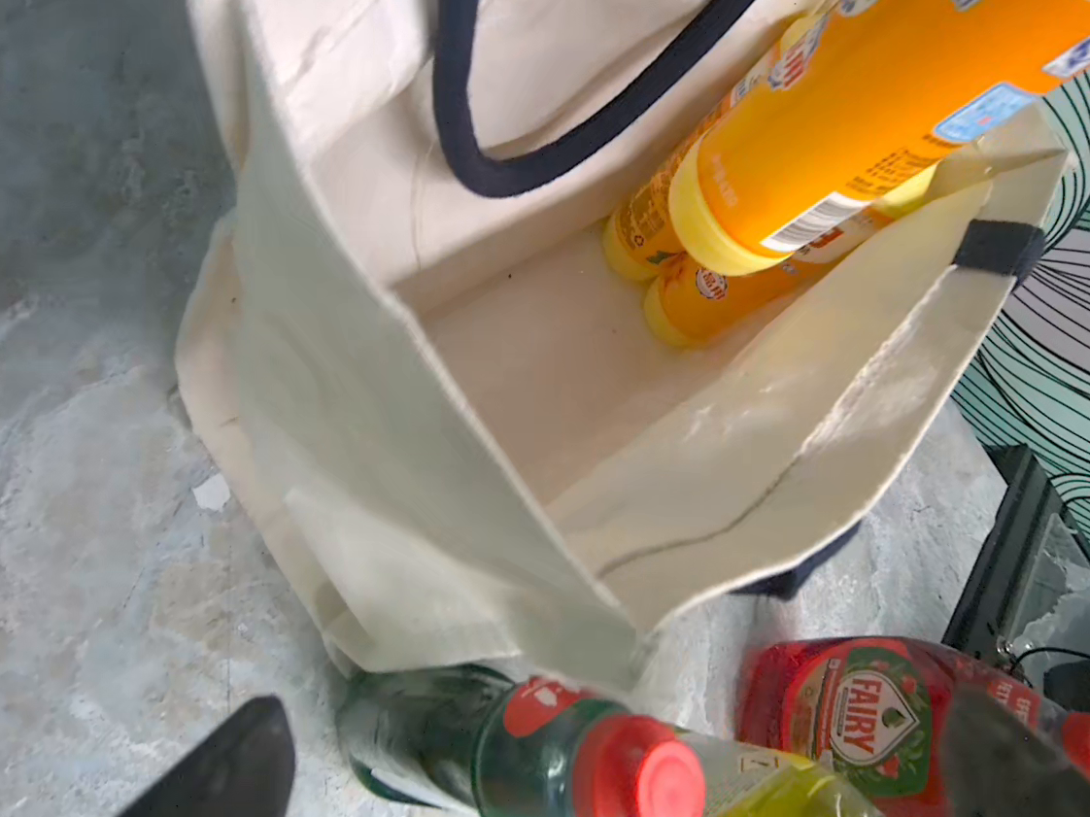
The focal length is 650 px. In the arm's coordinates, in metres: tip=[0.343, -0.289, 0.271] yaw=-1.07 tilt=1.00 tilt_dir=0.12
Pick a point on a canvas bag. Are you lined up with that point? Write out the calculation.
Canvas bag: at (507, 480)
Where the gripper would land if it went straight down: (331, 682)
Offset right in the image ≈ -0.014 m (measured parallel to the ground, though from here the point appears right of the landing spot)
Offset up in the image ≈ 0.034 m
Image right, in the arm's axes = (cos(yaw), sin(yaw)) = (cos(-1.07), sin(-1.07)) = (0.480, -0.877)
Image up, in the arm's axes = (-sin(yaw), cos(yaw)) = (0.877, 0.480)
Move = offset right × image right + offset up × image up = -0.014 × (0.480, -0.877) + 0.034 × (0.877, 0.480) = (0.023, 0.029) m
Target = tip + move = (0.343, -0.289) + (0.023, 0.029) = (0.366, -0.260) m
Length of the move = √(0.023² + 0.029²) = 0.037 m
Lined up (within 0.02 m)? 0.037 ≥ 0.02, so no
